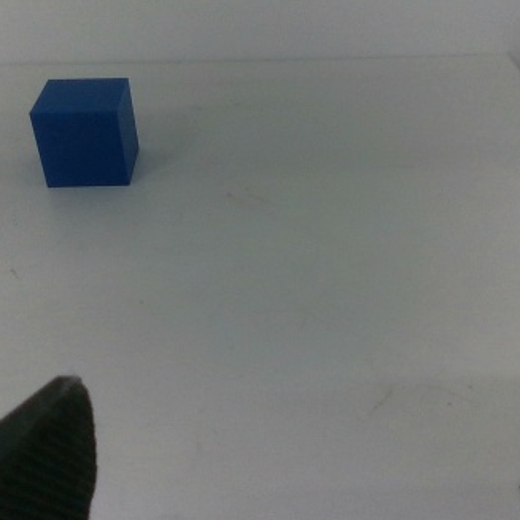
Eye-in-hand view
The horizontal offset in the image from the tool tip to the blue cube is 12.3 centimeters to the left.
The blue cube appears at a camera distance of 43.3 centimeters.
